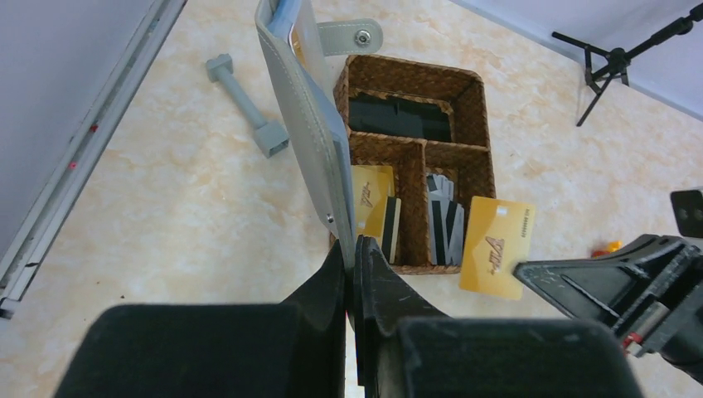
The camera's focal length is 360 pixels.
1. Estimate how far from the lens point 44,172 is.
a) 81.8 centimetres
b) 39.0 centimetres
b) 39.0 centimetres
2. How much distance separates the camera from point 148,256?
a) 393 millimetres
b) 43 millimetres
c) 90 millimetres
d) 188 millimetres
a) 393 millimetres
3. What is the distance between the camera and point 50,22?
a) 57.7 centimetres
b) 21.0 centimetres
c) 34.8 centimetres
c) 34.8 centimetres
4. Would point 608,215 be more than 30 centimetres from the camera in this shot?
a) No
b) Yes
b) Yes
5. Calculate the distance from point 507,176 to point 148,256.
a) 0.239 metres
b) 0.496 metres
b) 0.496 metres
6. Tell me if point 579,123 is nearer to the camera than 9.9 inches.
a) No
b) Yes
a) No
